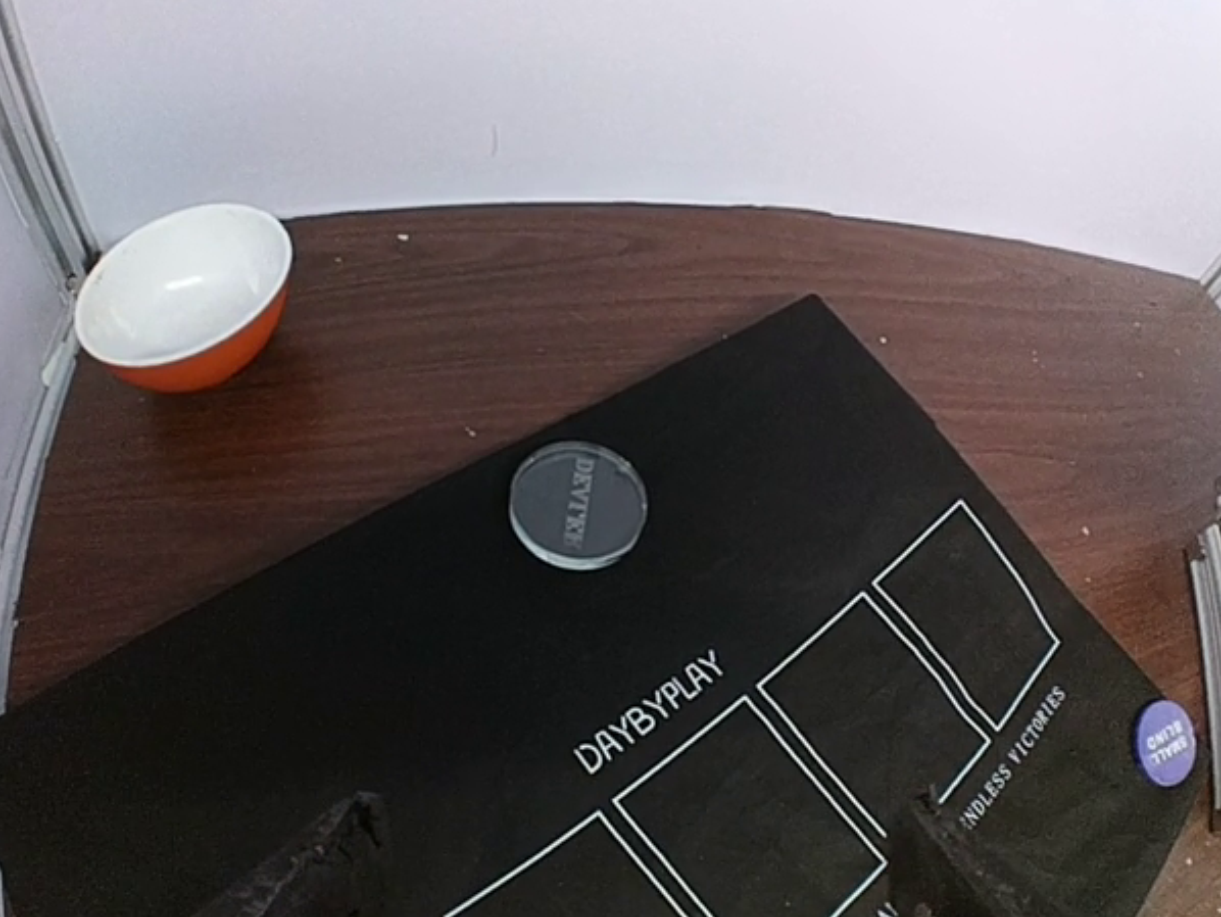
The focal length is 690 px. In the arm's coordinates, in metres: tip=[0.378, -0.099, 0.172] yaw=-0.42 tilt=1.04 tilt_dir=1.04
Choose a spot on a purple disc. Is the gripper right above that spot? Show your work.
Purple disc: at (1164, 736)
Spot straight below the gripper: (565, 875)
Offset right in the picture ≈ 0.307 m
Offset up in the picture ≈ 0.038 m
Picture right, in the arm's axes = (cos(yaw), sin(yaw)) = (cos(-0.42), sin(-0.42)) = (0.913, -0.408)
Picture up, in the arm's axes = (-sin(yaw), cos(yaw)) = (0.408, 0.913)
Move = offset right · picture right + offset up · picture up = 0.307 · (0.913, -0.408) + 0.038 · (0.408, 0.913) = (0.296, -0.091) m
Goal = tip + move = (0.378, -0.099) + (0.296, -0.091) = (0.674, -0.190) m
Distance to move = √(0.296² + (-0.091)²) = 0.310 m
Lined up (within 0.02 m)? 0.310 ≥ 0.02, so no
